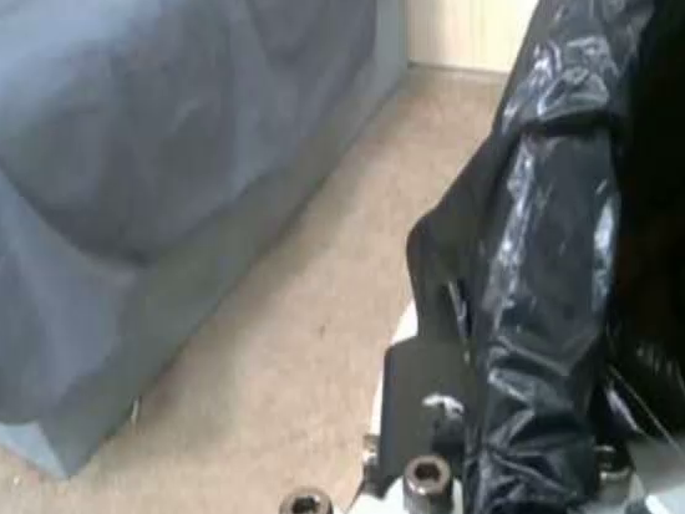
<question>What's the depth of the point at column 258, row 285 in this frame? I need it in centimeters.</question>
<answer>76.6cm.</answer>
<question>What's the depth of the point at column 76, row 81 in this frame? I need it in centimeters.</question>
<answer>51.4cm.</answer>
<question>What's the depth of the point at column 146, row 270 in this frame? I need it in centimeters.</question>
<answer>59.0cm.</answer>
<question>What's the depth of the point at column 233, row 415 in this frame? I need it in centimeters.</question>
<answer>62.9cm.</answer>
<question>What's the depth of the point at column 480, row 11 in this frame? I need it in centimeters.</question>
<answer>98.2cm.</answer>
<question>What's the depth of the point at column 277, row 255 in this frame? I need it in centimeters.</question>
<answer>79.9cm.</answer>
